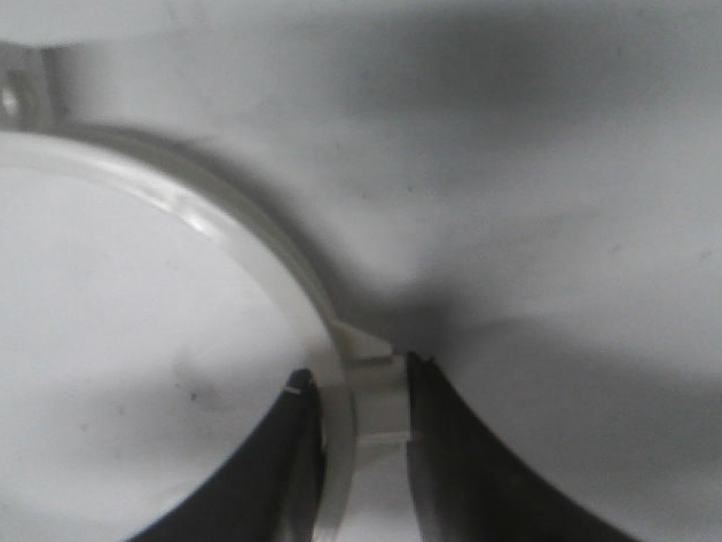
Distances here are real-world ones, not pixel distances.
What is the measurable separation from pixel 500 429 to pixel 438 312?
0.107ft

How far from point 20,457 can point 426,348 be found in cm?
10.0

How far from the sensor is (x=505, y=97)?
11.6 centimetres

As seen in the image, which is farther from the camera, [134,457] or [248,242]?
[134,457]

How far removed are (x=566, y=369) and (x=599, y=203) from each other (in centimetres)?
3.8

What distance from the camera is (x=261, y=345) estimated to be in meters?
0.129

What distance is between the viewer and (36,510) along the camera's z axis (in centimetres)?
13.9

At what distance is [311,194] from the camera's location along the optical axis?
0.121 metres

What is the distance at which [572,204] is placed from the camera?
12.2 centimetres

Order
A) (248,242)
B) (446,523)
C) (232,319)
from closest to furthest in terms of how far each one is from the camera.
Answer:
(446,523)
(248,242)
(232,319)

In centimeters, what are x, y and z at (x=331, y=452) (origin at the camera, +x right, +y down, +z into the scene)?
(-0.6, 3.6, 11.2)

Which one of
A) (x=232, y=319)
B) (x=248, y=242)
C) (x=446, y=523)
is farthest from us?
(x=232, y=319)

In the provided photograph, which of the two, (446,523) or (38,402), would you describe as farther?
(38,402)

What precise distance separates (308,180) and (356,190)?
0.035 ft

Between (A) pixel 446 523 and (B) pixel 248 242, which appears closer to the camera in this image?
(A) pixel 446 523

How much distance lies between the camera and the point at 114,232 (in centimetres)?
12.3

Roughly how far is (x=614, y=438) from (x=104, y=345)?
12.0 centimetres

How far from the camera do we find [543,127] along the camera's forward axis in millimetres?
118

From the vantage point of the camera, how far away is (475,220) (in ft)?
0.402

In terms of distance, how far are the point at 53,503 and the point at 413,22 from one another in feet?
0.454

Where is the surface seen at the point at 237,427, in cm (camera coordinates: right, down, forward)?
(-2.9, 3.7, 13.4)

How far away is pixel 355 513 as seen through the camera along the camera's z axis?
0.458 feet

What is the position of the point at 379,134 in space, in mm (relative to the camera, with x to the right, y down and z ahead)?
(4, -29, 118)
